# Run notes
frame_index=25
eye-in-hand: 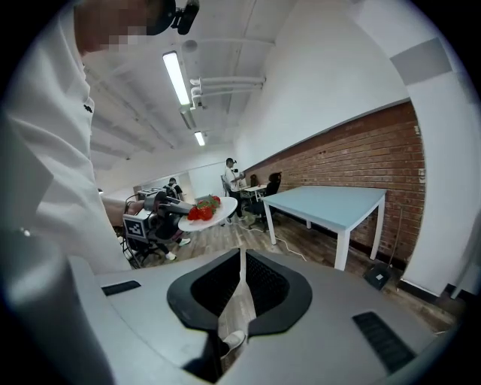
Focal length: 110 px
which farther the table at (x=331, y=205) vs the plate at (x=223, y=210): table
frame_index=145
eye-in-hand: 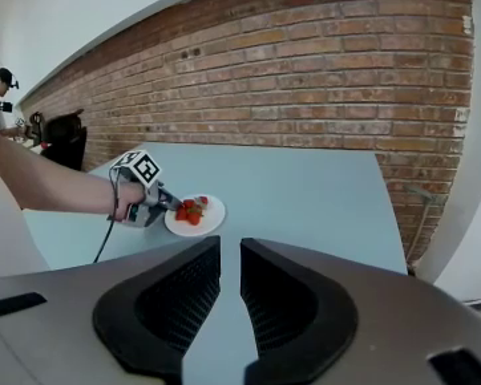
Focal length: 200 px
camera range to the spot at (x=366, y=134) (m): 0.64
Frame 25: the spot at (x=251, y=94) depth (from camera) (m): 2.14
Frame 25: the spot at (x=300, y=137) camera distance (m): 1.35
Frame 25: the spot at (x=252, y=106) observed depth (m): 2.29
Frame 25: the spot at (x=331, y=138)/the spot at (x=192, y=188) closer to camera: spot at (x=331, y=138)
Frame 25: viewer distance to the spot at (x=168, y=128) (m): 2.97
